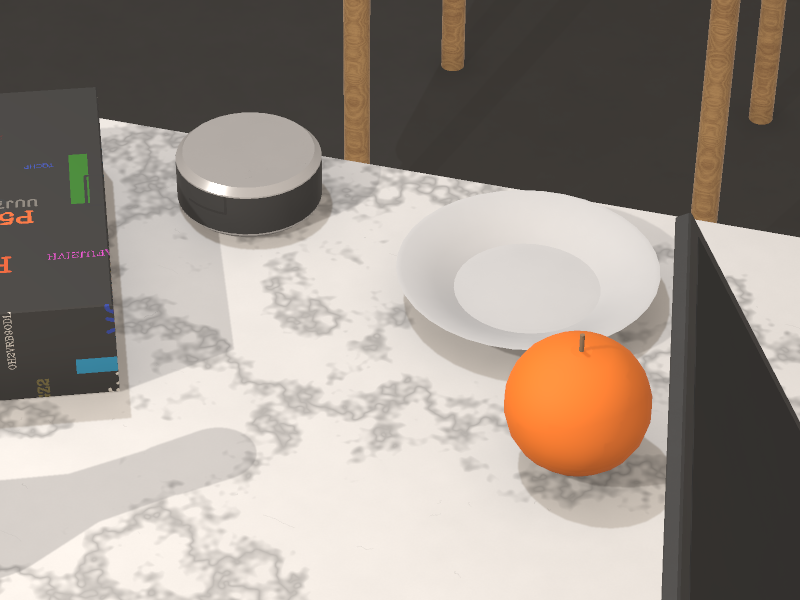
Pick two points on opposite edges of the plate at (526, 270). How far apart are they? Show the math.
Physical span ≈ 14.6 cm
Opposite edges: (397, 270), (659, 270)
Apparent span = 659 - 397 = 262 px
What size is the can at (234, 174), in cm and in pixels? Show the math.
Physical span ≈ 8.4 cm
Opposite edges: (176, 174), (321, 174)
Apparent span = 321 - 176 = 145 px
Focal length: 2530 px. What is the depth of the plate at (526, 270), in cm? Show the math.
Distance = focal length * physical span / apparent span = 2530 * 14.6 / 262 = 141.0 cm
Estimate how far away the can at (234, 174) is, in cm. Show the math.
Distance = focal length * physical span / apparent span = 2530 * 8.4 / 145 = 146.6 cm
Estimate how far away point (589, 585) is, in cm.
123.6
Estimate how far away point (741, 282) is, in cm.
142.9
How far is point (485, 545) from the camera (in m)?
1.26
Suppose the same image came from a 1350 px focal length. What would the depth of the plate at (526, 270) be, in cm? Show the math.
Distance = focal length * physical span / apparent span = 1350 * 14.6 / 262 = 75.2 cm
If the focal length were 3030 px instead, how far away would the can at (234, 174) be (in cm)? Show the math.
Distance = focal length * physical span / apparent span = 3030 * 8.4 / 145 = 175.5 cm
